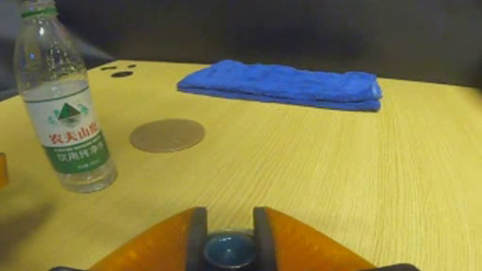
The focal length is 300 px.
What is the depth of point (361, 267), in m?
0.079
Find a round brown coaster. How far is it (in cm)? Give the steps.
Pixel: (168, 135)
Endpoints: (130, 135), (205, 135)
Size in the image = 205 - 130 = 75 px
Real size ≈ 10.9 cm
Depth = focal length * real size / size in the image = 300 * 10.9 / 75 = 43.6 cm
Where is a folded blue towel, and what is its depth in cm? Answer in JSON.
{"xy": [283, 86], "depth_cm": 53.0}
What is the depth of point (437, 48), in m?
0.512
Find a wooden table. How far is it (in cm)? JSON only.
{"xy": [425, 180], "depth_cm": 27.7}
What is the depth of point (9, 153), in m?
0.365
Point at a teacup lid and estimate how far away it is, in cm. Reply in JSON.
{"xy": [228, 252], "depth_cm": 10.5}
